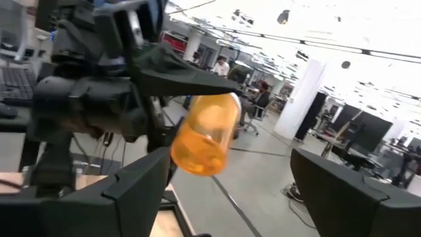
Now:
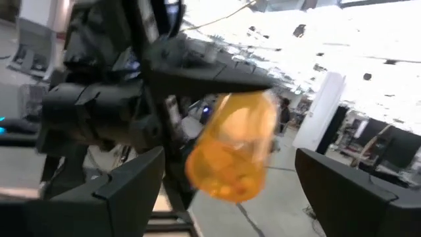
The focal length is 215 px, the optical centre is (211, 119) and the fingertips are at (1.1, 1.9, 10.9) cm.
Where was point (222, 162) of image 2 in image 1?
[197, 147]
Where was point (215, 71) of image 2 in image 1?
[192, 75]
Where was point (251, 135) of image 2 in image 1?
[220, 127]
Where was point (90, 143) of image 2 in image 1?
[80, 131]
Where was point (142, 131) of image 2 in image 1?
[131, 122]
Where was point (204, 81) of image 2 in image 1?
[183, 83]
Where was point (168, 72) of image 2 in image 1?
[154, 76]
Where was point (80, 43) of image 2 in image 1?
[67, 38]
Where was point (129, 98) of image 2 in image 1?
[120, 94]
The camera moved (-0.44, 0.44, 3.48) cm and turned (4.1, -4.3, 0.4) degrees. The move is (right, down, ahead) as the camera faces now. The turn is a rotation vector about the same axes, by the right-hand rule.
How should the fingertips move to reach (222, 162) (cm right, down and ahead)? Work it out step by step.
Same point in image 1: (197, 147)
Lens distortion: small
Corrected for the turn = (197, 147) rotated by (-4.1, 4.3, -0.4) degrees = (213, 163)
Disparity in x = 213 - 222 = -9 px, too small to triangulate
Estimated depth ~ 11.4 cm
Right of the camera = (x - centre x) * depth / focal length = (222 - 211) * 11.4 / 215 = 0.6 cm
Down from the camera = (y - centre y) * depth / focal length = (162 - 119) * 11.4 / 215 = 2.3 cm
Offset = (right, down, depth) - fingertips = (0.6, 2.3, 11.4) - (1.1, 1.9, 10.9) = (-0.5, 0.4, 0.5) cm
Between the fingers? yes
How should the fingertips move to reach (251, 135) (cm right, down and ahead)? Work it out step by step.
Same point in image 1: (220, 127)
Lens distortion: small
Corrected for the turn = (220, 127) rotated by (-4.1, 4.3, -0.4) degrees = (236, 142)
Disparity in x = 236 - 251 = -15 px
Pixels from centre = 236 - 211 = 25 px
Depth = (focal length * move right - pixels from centre * move ahead) / disparity = (215 * (-0.44) - 25 * 3.48) / (-15) = (-94.6 - 87) / (-15) = -181.6 / (-15) = 12.1 cm
Right of the camera = (x - centre x) * depth / focal length = (251 - 211) * 12.1 / 215 = 2.3 cm
Down from the camera = (y - centre y) * depth / focal length = (135 - 119) * 12.1 / 215 = 0.9 cm
Offset = (right, down, depth) - fingertips = (2.3, 0.9, 12.1) - (1.1, 1.9, 10.9) = (1.2, -1.0, 1.2) cm
Between the fingers? maybe
